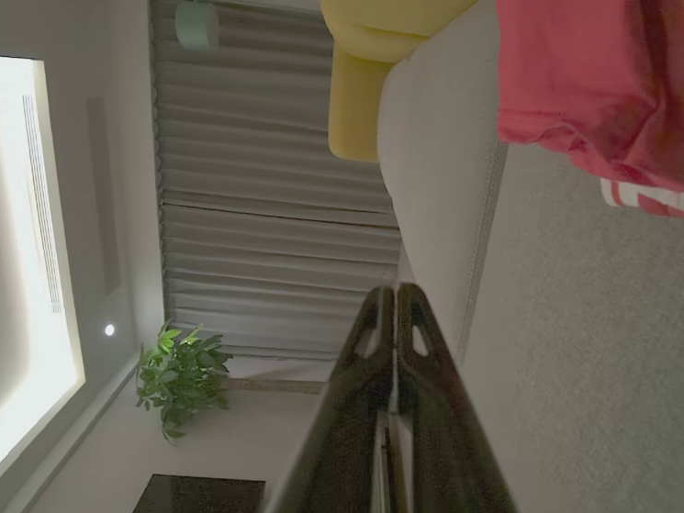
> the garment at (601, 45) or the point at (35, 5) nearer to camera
the garment at (601, 45)
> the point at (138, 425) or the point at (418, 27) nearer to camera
the point at (418, 27)
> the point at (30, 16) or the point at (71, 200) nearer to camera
the point at (30, 16)
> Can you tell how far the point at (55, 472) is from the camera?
2.93 m
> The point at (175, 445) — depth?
3.20 m
